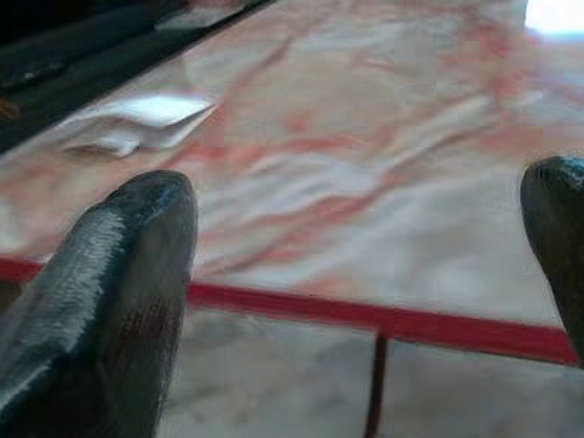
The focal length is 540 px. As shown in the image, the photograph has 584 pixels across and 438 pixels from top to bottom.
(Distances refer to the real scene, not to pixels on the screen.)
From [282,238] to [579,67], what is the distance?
0.336 metres

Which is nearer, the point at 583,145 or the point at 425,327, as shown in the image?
the point at 425,327

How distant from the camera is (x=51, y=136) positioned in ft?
1.613

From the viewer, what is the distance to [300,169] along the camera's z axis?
1.179ft

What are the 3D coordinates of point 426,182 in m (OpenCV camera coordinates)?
(0.081, -0.022, 0.324)

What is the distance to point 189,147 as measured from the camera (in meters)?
0.417

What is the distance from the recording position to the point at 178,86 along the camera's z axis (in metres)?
0.572

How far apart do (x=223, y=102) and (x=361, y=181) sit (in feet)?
0.713

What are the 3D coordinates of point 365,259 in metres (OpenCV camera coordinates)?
(0.037, 0.020, 0.267)

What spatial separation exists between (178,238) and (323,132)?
0.332 metres

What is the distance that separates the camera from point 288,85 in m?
0.521

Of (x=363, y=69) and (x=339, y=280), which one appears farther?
(x=363, y=69)

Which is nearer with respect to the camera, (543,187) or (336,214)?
(543,187)

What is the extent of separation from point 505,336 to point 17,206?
32.3 cm

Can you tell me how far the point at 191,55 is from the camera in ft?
2.262

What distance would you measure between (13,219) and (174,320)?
1.054ft

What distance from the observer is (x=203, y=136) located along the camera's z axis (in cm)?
43.6

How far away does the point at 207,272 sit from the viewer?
27.5cm

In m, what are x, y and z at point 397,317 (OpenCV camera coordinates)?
(0.047, 0.044, 0.238)

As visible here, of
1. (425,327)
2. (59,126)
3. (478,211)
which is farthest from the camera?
(59,126)

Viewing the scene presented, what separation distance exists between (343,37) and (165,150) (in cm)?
33.6

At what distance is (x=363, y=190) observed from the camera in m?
0.324

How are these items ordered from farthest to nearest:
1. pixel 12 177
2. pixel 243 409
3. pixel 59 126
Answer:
pixel 243 409 > pixel 59 126 > pixel 12 177
